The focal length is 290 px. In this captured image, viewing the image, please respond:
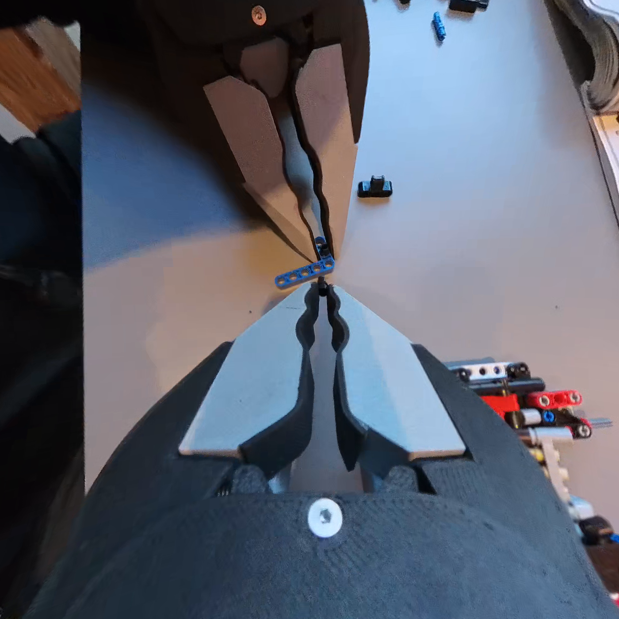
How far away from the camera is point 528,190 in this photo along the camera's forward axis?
0.203 m

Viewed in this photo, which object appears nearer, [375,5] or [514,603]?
[514,603]

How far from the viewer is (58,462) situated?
0.796 ft

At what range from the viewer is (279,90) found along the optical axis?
0.531ft

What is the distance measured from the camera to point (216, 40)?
12.3cm

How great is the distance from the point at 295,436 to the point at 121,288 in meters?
0.174

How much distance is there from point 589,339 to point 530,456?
173 mm

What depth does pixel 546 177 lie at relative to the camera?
20.5cm

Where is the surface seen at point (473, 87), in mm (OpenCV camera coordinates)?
(129, -172, 226)

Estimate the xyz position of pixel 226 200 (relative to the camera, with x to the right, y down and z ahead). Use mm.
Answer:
(-55, -74, 207)

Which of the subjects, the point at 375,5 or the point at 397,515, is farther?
the point at 375,5

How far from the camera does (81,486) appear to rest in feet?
0.821

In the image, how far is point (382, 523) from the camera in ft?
0.157

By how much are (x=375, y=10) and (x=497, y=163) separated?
0.551 ft

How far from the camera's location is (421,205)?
0.202 metres

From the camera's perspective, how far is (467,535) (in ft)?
0.150

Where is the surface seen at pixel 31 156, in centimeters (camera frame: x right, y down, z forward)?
(-28.5, -15.7, 32.4)

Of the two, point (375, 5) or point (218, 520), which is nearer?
point (218, 520)

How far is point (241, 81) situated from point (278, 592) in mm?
171

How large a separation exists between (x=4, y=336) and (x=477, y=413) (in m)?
0.256

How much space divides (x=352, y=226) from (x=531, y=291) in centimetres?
12.5
